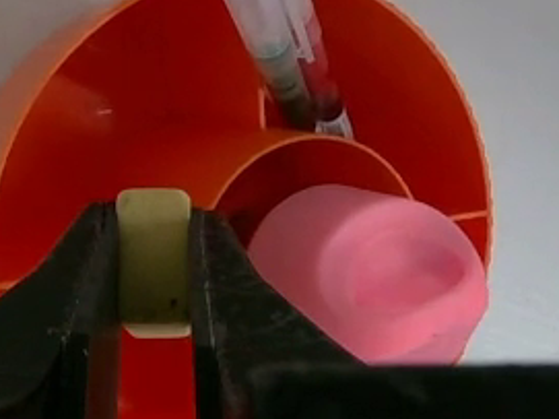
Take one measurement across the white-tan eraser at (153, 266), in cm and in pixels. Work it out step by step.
Physical size ≈ 2.4 cm
Edge pixels: (153, 188), (153, 335)
Size in pixels = 335 − 188 = 147 px
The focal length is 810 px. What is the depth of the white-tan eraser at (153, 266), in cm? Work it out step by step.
Distance from the camera = focal length × physical size ÷ size in pixels = 810 × 2.4 ÷ 147 = 13.2 cm
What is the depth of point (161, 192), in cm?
13.8
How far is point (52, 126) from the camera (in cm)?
24.8
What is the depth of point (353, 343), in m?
0.148
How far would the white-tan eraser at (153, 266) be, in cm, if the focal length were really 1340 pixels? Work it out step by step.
Distance from the camera = focal length × physical size ÷ size in pixels = 1340 × 2.4 ÷ 147 = 21.9 cm
